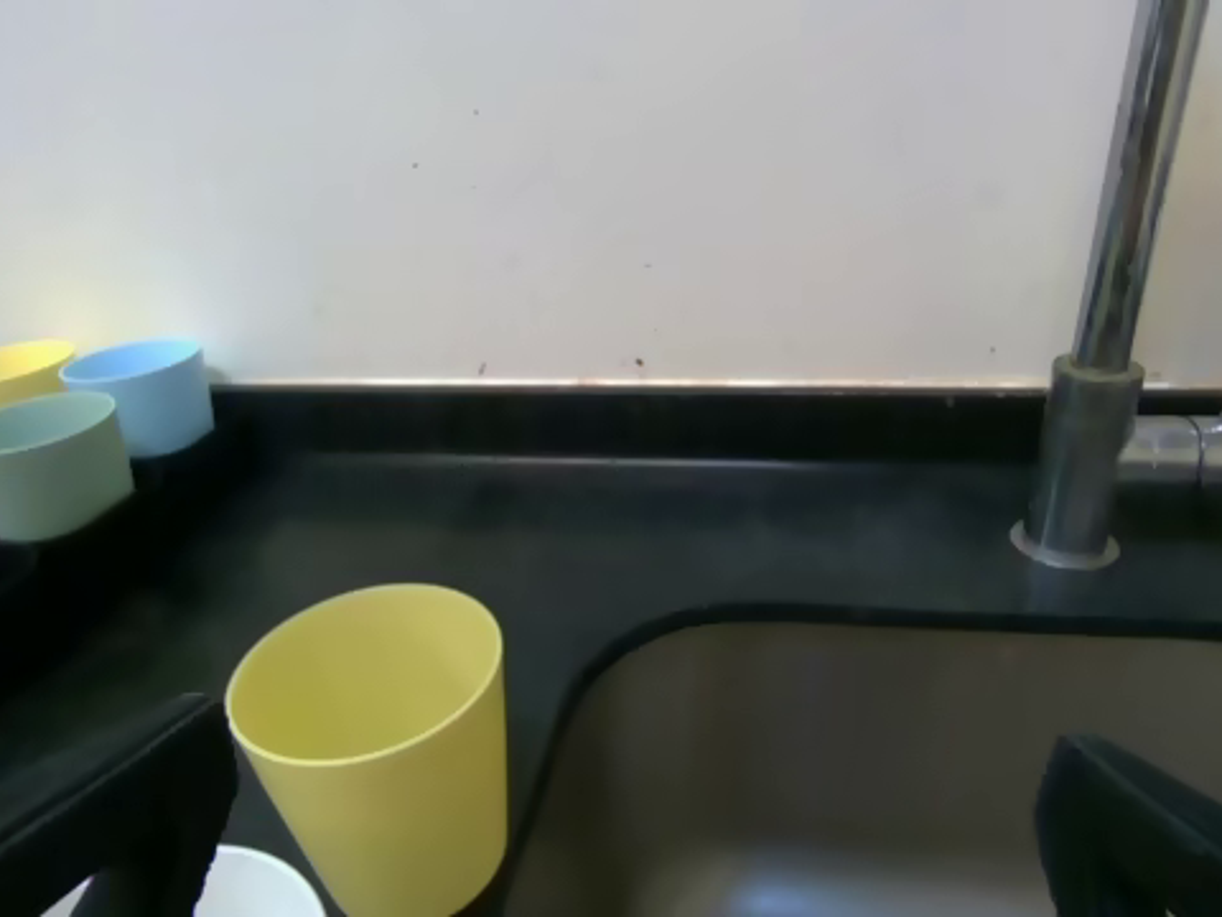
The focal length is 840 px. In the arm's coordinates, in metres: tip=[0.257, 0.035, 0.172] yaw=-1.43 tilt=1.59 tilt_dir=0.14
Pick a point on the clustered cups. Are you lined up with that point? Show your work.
Clustered cups: pixel (42, 454)
Where the gripper would land, going straight down: below the image
Gap right in the image ≈ -0.287 m
Gap up in the image ≈ 0.268 m
Image right, in the arm's axes = (cos(yaw), sin(yaw)) = (cos(-1.43), sin(-1.43)) = (0.140, -0.990)
Image up, in the arm's axes = (-sin(yaw), cos(yaw)) = (0.990, 0.140)
Move = gap right × image right + gap up × image up = -0.287 × (0.140, -0.990) + 0.268 × (0.990, 0.140) = (0.225, 0.322) m
Target = tip + move = (0.257, 0.035) + (0.225, 0.322) = (0.482, 0.357) m
Distance to move = √(0.225² + 0.322²) = 0.393 m
Lined up (within 0.02 m)? 0.393 ≥ 0.02, so no
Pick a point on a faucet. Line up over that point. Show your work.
Faucet: pixel (1123, 306)
Where the gripper would land, going straight down: below the image
Gap right in the image ≈ 0.197 m
Gap up in the image ≈ 0.273 m
Image right, in the arm's axes = (cos(yaw), sin(yaw)) = (cos(-1.43), sin(-1.43)) = (0.140, -0.990)
Image up, in the arm's axes = (-sin(yaw), cos(yaw)) = (0.990, 0.140)
Move = gap right × image right + gap up × image up = 0.197 × (0.140, -0.990) + 0.273 × (0.990, 0.140) = (0.298, -0.157) m
Target = tip + move = (0.257, 0.035) + (0.298, -0.157) = (0.555, -0.122) m
Distance to move = √(0.298² + (-0.157)²) = 0.337 m
Lined up before moving (within 0.02 m)? 0.337 ≥ 0.02, so no
